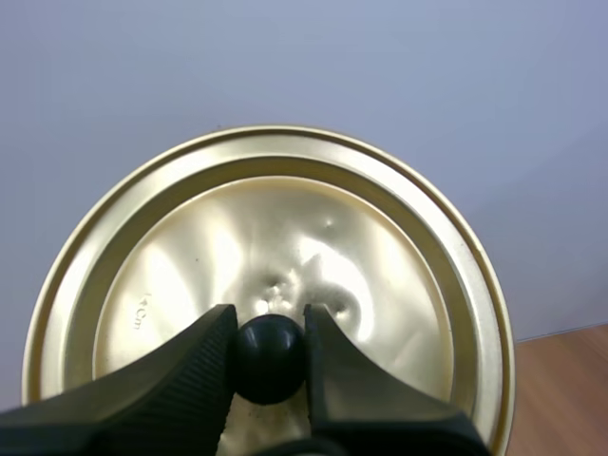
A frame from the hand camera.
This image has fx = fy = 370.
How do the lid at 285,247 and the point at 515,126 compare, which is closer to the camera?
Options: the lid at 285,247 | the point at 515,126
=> the lid at 285,247
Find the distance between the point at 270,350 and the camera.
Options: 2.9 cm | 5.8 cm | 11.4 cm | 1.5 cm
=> 11.4 cm
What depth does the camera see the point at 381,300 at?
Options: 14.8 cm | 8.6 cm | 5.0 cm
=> 14.8 cm
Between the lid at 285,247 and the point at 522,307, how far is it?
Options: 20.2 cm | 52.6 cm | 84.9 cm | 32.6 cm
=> 52.6 cm
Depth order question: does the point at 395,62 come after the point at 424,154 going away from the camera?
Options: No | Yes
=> No
